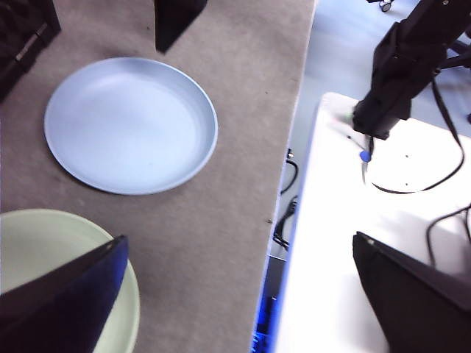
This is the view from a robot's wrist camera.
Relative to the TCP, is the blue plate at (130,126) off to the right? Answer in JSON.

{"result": false}

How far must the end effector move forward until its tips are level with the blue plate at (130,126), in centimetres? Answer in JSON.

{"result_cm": 30.9}

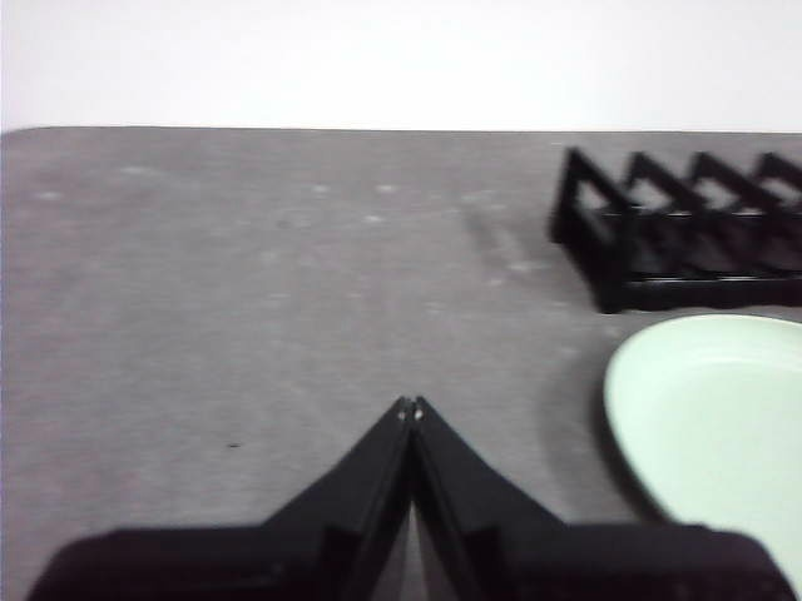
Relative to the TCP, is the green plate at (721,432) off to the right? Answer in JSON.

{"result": true}

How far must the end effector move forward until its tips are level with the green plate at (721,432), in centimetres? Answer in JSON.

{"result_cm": 13.5}

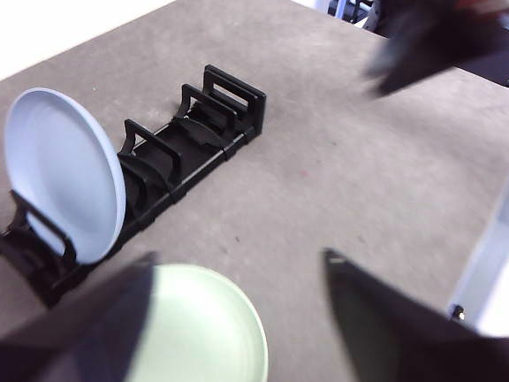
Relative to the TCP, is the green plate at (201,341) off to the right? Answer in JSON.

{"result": false}

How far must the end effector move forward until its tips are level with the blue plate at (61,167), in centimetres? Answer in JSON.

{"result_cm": 32.8}

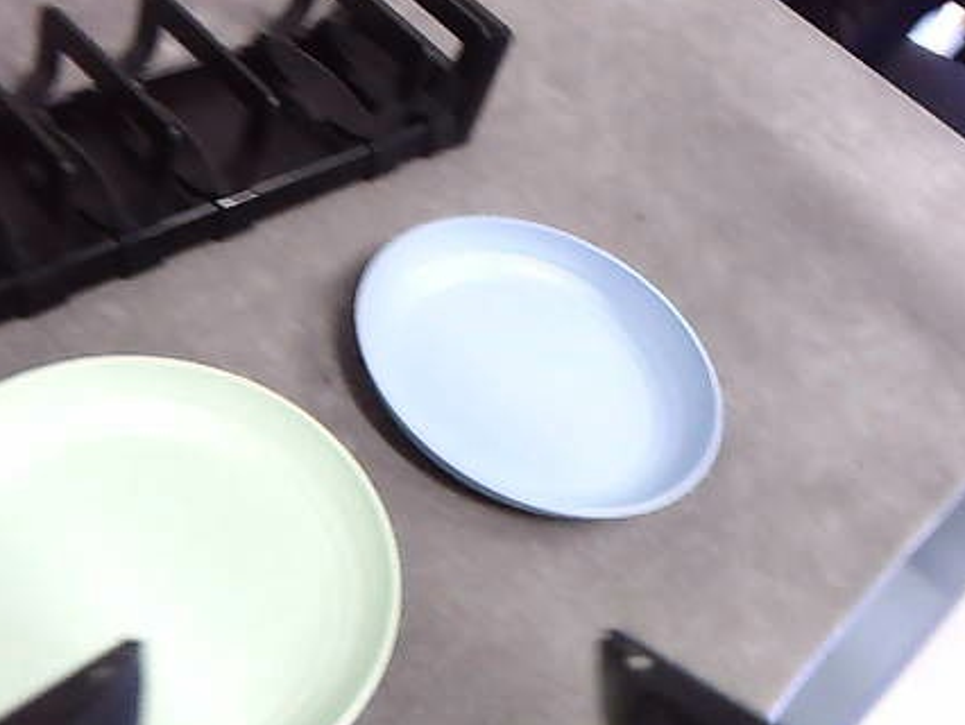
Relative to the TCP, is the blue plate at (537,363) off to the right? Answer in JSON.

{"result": true}

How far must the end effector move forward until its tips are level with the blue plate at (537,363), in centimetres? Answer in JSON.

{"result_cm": 41.9}

